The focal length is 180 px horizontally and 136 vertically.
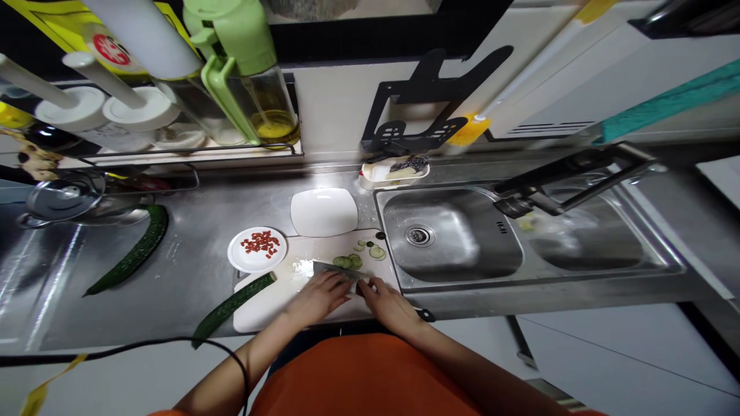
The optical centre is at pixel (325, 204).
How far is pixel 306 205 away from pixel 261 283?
269 mm

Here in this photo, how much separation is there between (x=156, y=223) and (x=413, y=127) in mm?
729

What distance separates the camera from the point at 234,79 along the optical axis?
0.187 meters

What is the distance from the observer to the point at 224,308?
1.302 feet

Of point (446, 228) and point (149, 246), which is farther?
point (446, 228)

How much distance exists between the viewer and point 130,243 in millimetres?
512

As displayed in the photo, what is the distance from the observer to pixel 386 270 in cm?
45.4

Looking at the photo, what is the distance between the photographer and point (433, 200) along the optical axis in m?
0.712

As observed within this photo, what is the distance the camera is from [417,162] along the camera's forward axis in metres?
0.486

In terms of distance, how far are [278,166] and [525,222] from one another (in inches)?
36.67

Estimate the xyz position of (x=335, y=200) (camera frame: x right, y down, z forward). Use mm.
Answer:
(27, -13, 507)

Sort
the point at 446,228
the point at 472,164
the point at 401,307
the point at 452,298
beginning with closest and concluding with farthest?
the point at 401,307, the point at 452,298, the point at 472,164, the point at 446,228

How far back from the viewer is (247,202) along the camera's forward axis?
550 mm

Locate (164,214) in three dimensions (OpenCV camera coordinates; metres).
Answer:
(-0.468, 0.040, 0.535)

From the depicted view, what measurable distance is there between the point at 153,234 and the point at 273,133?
499mm

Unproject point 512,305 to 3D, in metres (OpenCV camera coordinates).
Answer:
(0.455, 0.328, 0.447)

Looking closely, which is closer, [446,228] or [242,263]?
[242,263]

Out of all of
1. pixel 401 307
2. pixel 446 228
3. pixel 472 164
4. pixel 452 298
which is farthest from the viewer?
pixel 446 228

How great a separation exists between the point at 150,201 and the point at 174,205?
0.197ft

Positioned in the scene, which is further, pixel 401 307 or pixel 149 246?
pixel 149 246

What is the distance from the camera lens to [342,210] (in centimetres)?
49.9

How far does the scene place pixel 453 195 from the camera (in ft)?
2.172

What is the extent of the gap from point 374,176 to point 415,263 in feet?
1.465
